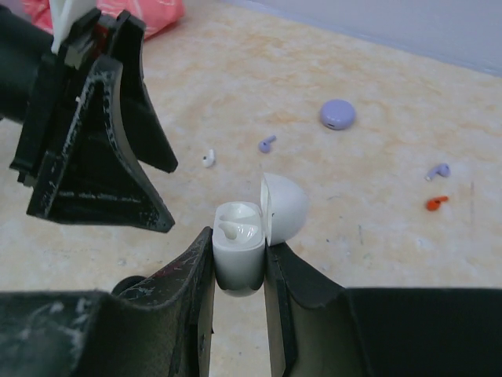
the lilac earbud near x=441, y=169/the white charging case near x=243, y=228 closer to camera: The white charging case.
gripper opening for the lilac disc near x=337, y=111: 0.046 m.
the lilac disc near x=337, y=111 distance from viewpoint: 0.433 m.
the white charging case near x=243, y=228 distance from the lilac earbud near x=441, y=169: 0.364 m.
